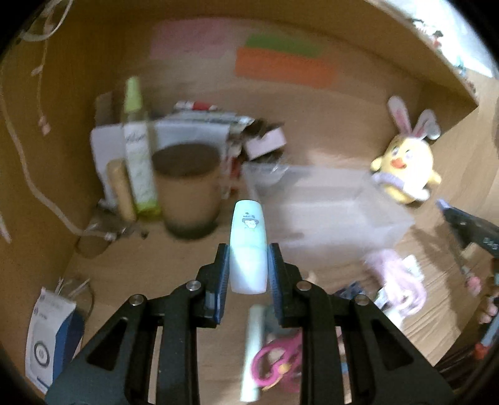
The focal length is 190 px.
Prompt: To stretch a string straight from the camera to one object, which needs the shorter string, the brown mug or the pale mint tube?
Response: the pale mint tube

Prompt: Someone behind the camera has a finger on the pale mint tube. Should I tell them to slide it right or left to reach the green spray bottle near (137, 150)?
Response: left

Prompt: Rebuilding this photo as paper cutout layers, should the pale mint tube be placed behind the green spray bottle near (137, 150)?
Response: no

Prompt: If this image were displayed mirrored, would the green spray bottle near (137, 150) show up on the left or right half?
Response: right

